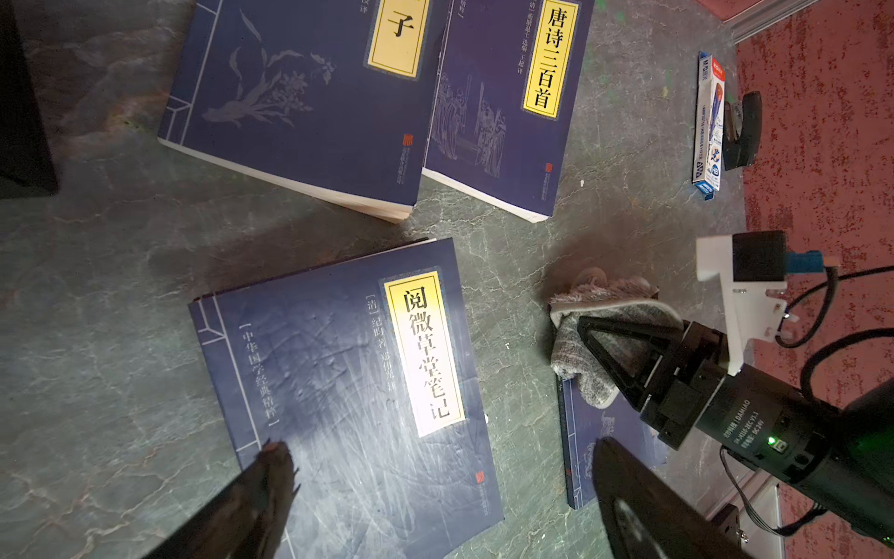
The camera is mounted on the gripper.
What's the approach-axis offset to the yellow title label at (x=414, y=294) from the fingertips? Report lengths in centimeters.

approx. 9.1 centimeters

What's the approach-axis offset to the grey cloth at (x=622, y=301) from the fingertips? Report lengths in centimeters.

approx. 15.8 centimeters

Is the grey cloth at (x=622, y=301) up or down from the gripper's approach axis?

down

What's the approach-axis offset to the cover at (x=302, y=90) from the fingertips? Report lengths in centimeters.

approx. 14.3 centimeters

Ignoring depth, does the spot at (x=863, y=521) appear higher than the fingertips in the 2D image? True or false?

false

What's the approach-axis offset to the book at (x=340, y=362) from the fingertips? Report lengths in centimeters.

approx. 6.7 centimeters

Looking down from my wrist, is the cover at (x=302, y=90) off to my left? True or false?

true

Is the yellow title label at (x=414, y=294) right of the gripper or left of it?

left

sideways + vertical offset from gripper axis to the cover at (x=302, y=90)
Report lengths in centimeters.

left: 8.0 centimeters, then up: 9.6 centimeters

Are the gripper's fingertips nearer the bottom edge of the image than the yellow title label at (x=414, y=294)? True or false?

true

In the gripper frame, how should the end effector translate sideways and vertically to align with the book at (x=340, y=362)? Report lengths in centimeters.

left: 5.5 centimeters, then down: 2.5 centimeters

